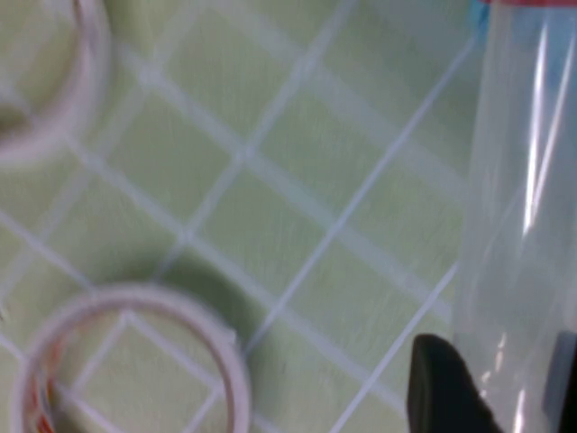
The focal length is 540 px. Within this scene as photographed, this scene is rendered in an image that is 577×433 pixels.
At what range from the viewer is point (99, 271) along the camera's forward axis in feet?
0.776

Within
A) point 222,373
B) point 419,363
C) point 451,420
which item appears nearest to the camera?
point 451,420

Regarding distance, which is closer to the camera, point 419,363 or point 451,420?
point 451,420

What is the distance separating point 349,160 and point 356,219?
0.085ft

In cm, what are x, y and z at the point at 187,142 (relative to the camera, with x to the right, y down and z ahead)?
(-4.1, -3.5, 23.6)

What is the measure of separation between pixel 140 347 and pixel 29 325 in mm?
49

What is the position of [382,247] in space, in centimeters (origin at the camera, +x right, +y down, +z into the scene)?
(4.4, 1.1, 23.5)

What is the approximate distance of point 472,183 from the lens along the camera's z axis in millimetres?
234

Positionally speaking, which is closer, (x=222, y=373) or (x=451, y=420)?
(x=451, y=420)

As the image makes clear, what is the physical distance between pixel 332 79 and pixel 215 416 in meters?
0.152

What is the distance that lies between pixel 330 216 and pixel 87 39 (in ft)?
0.425

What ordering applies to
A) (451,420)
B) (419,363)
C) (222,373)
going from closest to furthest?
1. (451,420)
2. (419,363)
3. (222,373)

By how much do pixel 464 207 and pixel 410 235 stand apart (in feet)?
0.085

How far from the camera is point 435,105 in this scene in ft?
0.769

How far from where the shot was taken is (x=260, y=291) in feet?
0.771

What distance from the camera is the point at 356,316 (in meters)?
0.234

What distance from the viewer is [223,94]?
236 mm

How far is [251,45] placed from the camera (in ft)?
0.773

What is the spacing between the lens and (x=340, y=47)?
0.235m

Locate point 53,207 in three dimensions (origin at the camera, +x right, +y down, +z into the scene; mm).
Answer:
(-98, -6, 237)

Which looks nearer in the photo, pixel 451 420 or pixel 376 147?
pixel 451 420

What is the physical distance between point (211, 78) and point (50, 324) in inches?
4.90

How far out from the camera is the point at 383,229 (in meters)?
0.235
